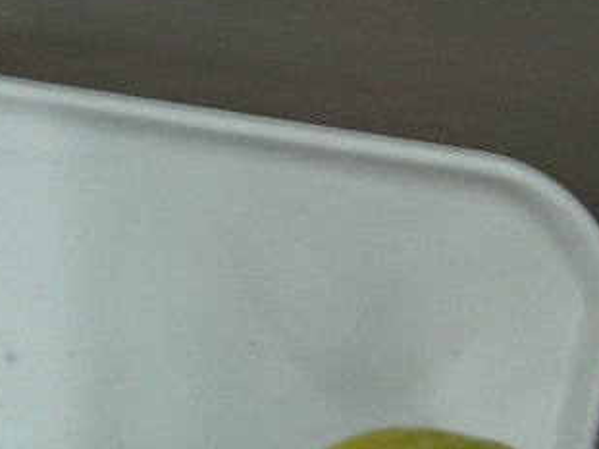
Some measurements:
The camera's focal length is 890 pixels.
[request] which is deeper the spot at pixel (x=264, y=367) or the spot at pixel (x=490, y=85)
[reply] spot at pixel (x=264, y=367)
[request] In terms of distance from the camera, does the spot at pixel (x=569, y=226) exceed the spot at pixel (x=133, y=232)? Return a boolean.
[reply] False
[request] distance camera the spot at pixel (x=168, y=226)
Answer in mm.
[reply] 226
[request] Find the distance between the spot at pixel (x=569, y=409) and the camera. Answer in mm.
[reply] 216
[request] The spot at pixel (x=546, y=176) — depth? Answer in mm.
[reply] 198
